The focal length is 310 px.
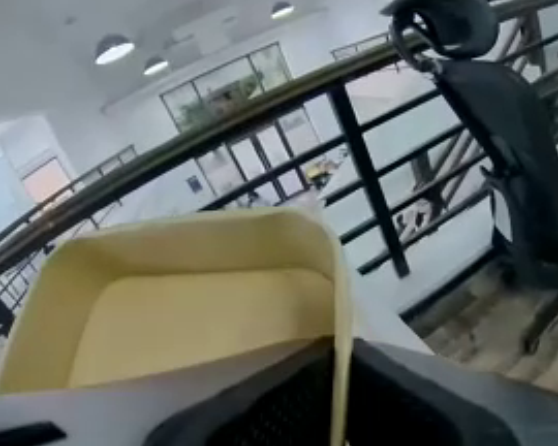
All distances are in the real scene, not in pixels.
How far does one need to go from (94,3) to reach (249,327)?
5.421 metres

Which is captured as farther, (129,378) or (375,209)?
(375,209)

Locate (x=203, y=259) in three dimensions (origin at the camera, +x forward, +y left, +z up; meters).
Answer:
(0.163, 0.039, -0.019)

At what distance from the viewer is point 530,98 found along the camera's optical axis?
341mm

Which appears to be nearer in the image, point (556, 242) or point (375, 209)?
point (556, 242)

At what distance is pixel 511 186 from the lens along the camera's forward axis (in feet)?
2.047

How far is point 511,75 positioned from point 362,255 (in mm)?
1021

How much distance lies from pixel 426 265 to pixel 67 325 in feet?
4.457

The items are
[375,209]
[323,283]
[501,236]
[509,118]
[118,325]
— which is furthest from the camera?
[375,209]

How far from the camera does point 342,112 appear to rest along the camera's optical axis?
3.140 ft

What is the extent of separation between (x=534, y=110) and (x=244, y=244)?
478mm

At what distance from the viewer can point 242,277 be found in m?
0.161

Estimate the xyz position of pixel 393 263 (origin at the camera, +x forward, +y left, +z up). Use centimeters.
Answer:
(125.5, -47.6, -17.8)

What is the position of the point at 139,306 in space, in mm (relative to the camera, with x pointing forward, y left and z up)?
(174, 79, -47)

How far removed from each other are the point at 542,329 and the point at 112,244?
4.080 feet

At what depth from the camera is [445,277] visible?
3.881 feet

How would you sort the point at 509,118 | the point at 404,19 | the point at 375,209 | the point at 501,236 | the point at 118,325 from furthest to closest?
the point at 375,209 > the point at 501,236 > the point at 404,19 > the point at 509,118 > the point at 118,325

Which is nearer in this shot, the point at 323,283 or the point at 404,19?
the point at 323,283

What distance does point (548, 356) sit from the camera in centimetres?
79.3

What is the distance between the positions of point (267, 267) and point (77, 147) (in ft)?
21.931

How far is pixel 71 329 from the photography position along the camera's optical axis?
17.3cm

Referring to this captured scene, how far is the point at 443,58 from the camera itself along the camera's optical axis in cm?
50.9

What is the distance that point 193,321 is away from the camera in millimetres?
163
